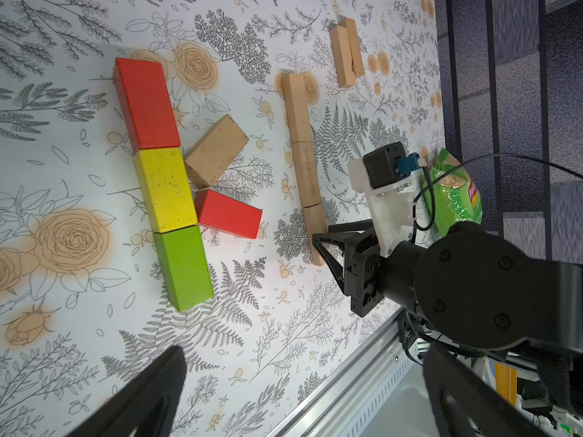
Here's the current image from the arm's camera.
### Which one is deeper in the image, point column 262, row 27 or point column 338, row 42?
point column 338, row 42

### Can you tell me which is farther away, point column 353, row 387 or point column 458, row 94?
point column 458, row 94

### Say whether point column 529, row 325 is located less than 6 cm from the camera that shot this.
No.

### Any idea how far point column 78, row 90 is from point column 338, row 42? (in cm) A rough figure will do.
31

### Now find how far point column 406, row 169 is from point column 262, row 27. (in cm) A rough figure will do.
22

